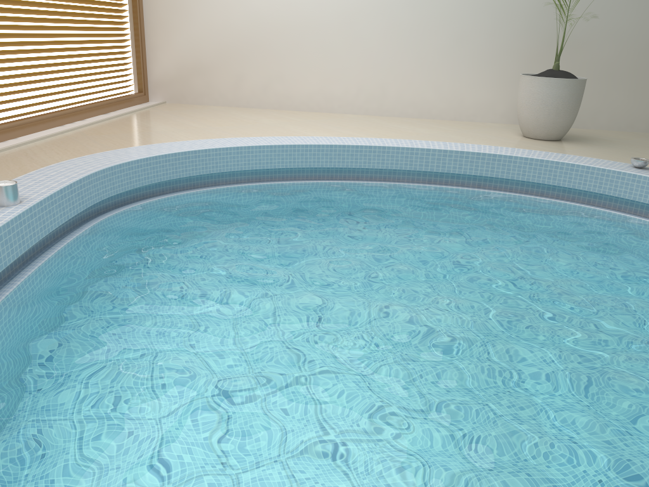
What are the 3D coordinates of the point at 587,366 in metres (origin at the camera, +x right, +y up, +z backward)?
(1.08, -0.51, -2.31)

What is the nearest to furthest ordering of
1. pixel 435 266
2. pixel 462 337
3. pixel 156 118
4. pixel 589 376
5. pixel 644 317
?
pixel 589 376, pixel 462 337, pixel 644 317, pixel 435 266, pixel 156 118

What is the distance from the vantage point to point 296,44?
6.96 meters

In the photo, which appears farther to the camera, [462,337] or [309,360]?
[462,337]

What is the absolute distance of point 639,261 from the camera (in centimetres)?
346

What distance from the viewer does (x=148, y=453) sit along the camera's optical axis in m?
1.73

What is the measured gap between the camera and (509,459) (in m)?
1.78

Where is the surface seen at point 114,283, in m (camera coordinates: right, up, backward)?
(-1.06, -0.20, -2.84)

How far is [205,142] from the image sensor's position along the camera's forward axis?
4634mm

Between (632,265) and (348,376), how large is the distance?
7.18 feet

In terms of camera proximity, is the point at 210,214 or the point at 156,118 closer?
the point at 210,214

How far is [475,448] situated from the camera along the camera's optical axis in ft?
5.96

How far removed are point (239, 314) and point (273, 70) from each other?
17.0ft

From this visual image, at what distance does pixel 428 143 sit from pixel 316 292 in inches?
104

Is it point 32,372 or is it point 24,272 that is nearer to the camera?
point 32,372

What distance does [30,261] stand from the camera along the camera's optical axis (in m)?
3.05

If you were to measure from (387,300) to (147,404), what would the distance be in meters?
1.28

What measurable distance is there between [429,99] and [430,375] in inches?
213

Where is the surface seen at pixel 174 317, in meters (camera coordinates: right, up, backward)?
(-0.68, -0.33, -2.54)

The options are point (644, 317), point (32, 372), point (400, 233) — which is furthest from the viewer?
point (400, 233)

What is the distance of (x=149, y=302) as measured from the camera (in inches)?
105

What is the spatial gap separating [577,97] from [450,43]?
174 cm

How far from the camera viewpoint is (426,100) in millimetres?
7013
